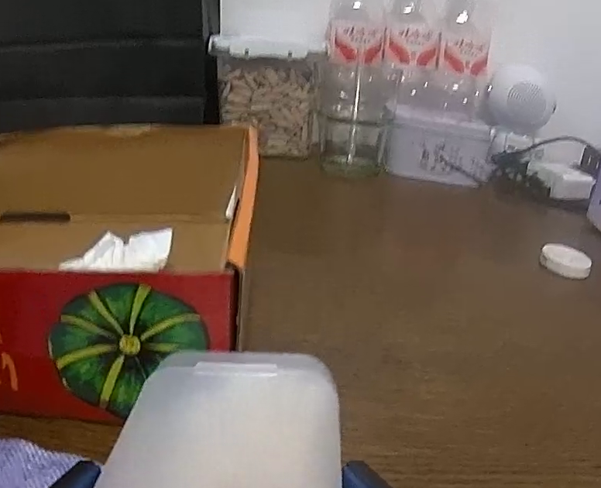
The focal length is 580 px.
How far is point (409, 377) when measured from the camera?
26.1cm

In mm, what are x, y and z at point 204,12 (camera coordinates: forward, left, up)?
(539, 89, 234)

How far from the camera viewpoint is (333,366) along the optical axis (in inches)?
10.39

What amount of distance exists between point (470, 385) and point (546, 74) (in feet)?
1.78

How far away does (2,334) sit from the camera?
0.19m

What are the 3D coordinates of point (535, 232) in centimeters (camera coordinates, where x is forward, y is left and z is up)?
(46.7, -20.2, 1.5)

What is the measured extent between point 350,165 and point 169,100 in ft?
0.64

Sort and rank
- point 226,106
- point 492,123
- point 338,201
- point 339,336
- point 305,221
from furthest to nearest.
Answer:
point 492,123
point 226,106
point 338,201
point 305,221
point 339,336

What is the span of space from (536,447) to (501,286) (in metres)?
0.16

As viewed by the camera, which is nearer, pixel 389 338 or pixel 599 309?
pixel 389 338

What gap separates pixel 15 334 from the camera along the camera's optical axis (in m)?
0.19

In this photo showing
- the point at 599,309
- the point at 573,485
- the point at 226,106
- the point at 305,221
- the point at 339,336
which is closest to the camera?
the point at 573,485

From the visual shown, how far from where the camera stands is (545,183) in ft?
1.90

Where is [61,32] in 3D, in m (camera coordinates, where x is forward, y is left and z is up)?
(0.548, 0.243, 0.233)

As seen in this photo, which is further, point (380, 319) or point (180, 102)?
point (180, 102)

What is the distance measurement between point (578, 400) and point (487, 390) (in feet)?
0.17

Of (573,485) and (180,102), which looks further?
(180,102)

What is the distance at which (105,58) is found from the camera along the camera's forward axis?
557mm

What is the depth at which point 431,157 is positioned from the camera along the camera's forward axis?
1.880ft

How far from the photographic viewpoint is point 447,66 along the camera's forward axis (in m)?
0.62

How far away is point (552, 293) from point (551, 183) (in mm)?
259

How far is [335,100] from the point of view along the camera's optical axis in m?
0.57

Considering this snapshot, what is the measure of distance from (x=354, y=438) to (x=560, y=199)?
458mm
